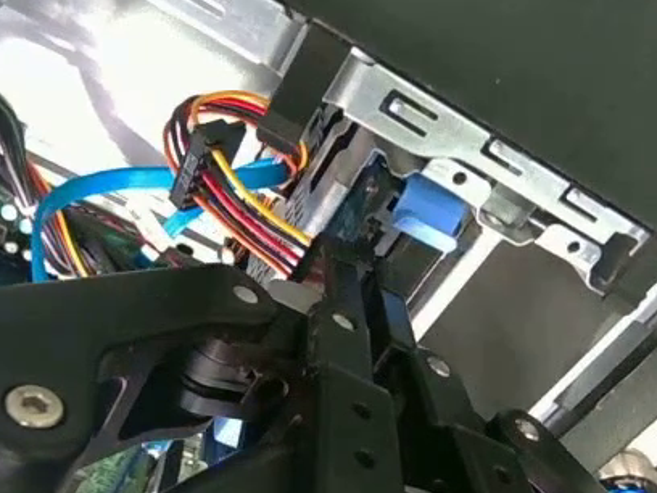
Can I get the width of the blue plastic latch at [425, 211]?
1.6cm

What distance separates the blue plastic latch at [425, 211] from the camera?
15.5cm

